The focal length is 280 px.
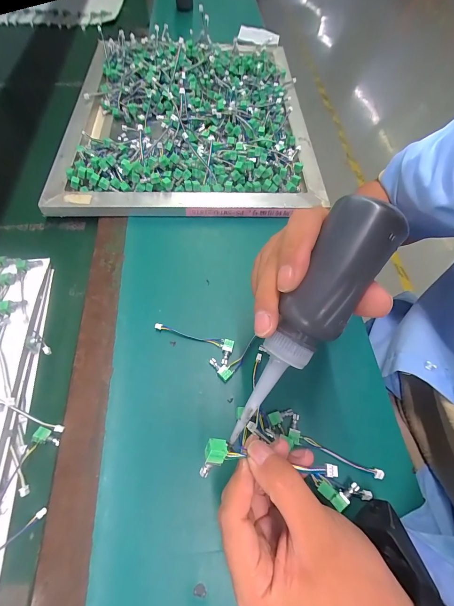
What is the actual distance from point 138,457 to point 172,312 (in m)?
0.158

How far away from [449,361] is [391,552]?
0.199m

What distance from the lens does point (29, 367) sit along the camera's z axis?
1.087ft

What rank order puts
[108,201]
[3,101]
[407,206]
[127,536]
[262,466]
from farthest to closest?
[3,101] → [108,201] → [407,206] → [127,536] → [262,466]

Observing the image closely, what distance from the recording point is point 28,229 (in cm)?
42.6

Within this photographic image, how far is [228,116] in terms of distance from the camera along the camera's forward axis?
1.675ft

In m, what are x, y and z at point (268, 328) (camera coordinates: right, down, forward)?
(0.025, 0.015, 0.171)

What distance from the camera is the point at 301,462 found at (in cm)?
20.4

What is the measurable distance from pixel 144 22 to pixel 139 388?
97.0 centimetres

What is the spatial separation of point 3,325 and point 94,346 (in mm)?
99

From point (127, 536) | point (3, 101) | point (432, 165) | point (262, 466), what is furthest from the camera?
point (3, 101)

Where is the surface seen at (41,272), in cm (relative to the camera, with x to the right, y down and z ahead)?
(-24.5, -4.0, 37.1)

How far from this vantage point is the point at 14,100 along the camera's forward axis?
0.732 meters

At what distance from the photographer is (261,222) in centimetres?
43.2

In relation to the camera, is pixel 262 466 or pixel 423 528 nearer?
pixel 262 466

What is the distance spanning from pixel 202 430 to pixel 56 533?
147 millimetres

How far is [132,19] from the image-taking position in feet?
2.496

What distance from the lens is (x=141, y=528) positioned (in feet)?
0.816

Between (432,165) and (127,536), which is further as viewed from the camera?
(432,165)

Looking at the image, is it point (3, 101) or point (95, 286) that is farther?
point (3, 101)

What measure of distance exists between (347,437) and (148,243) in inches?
13.48

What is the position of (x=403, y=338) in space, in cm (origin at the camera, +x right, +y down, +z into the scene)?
(21.7, 4.4, 35.4)

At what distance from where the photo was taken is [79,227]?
0.429 metres
